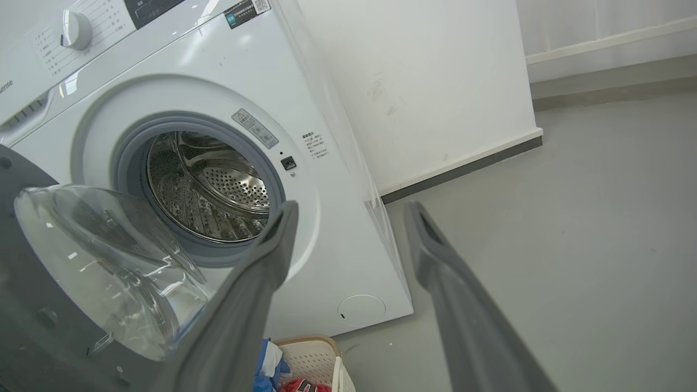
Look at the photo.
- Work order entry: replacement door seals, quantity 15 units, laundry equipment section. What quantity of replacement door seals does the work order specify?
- 15 units.
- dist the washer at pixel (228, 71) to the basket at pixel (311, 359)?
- approx. 0.585 metres
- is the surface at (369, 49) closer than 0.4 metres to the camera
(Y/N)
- N
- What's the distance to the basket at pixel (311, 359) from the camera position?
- approx. 0.588 metres
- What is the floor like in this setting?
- Smooth, plain and grey.
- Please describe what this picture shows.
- A gripper is positioned in front of a white front-loading washing machine with its door open, and a basket holding blue and red items is on the floor nearby.
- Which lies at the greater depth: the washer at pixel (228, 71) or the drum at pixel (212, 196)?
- the drum
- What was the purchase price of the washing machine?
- The photo does not show this.
